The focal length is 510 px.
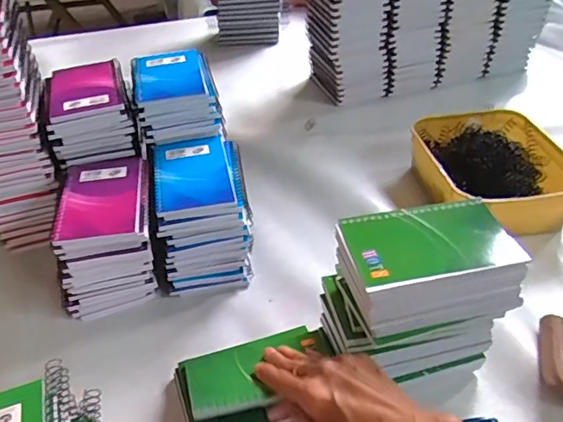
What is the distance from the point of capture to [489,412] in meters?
0.460

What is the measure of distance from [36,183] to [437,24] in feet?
2.240

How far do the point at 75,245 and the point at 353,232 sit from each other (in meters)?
0.266

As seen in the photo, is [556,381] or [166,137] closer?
[556,381]

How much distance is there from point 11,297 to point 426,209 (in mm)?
472

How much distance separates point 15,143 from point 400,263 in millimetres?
432

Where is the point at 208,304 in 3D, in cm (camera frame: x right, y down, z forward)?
(-8.3, 10.5, 57.5)

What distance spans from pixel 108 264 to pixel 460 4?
2.360ft

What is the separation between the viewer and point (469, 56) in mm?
949

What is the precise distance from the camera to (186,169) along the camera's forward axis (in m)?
0.567

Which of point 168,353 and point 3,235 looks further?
point 3,235

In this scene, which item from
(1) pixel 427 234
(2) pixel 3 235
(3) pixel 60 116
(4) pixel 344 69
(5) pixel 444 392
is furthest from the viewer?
(4) pixel 344 69

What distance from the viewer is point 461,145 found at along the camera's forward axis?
66.9 cm

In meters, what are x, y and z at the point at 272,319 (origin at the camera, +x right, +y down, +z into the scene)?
(-0.010, 0.115, 0.542)

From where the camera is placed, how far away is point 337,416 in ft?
1.192

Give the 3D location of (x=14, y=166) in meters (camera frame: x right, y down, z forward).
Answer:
(-0.307, -0.051, 0.574)

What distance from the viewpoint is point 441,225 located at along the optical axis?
1.460ft

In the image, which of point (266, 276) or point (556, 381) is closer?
point (556, 381)

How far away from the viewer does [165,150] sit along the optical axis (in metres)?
0.598

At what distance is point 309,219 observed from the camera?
652 millimetres

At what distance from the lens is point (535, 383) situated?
473mm

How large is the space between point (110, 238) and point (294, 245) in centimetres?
22.3

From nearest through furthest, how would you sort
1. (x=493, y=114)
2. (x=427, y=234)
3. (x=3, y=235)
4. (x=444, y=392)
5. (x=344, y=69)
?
(x=427, y=234) < (x=444, y=392) < (x=3, y=235) < (x=493, y=114) < (x=344, y=69)
